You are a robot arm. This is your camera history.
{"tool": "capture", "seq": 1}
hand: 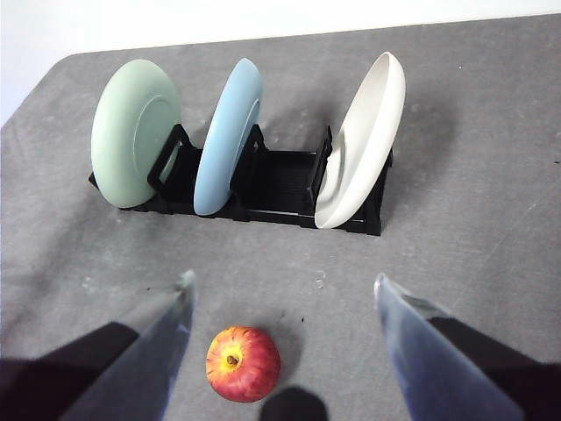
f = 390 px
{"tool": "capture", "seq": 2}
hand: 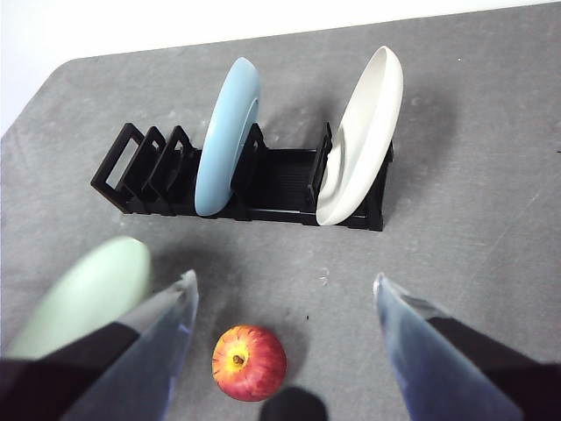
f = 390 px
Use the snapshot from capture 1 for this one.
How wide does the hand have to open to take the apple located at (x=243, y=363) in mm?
71 mm

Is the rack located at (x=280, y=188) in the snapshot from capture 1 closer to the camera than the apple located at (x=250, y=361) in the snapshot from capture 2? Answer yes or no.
no

